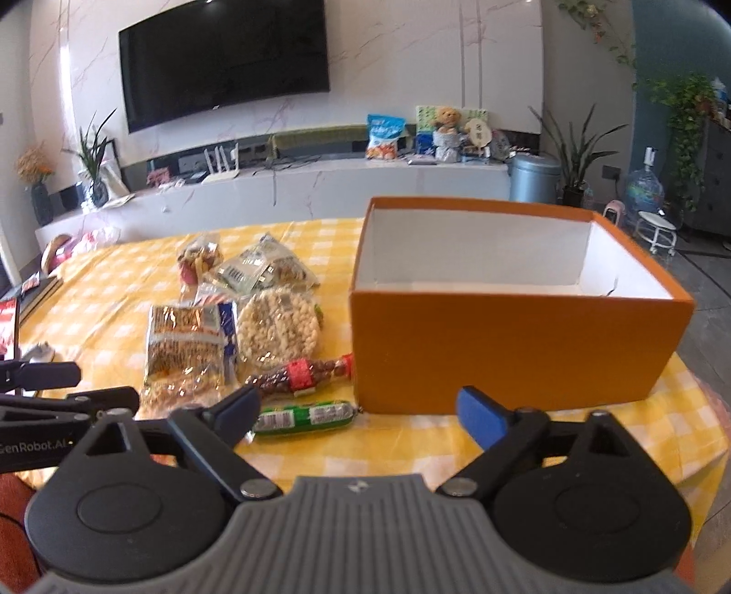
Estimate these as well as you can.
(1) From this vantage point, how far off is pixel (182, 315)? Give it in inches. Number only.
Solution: 12
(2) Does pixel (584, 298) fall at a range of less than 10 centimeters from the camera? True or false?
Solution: false
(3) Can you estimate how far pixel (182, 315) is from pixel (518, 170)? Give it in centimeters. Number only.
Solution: 152
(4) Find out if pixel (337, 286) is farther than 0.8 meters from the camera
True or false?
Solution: false
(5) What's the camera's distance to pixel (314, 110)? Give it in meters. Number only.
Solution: 1.57
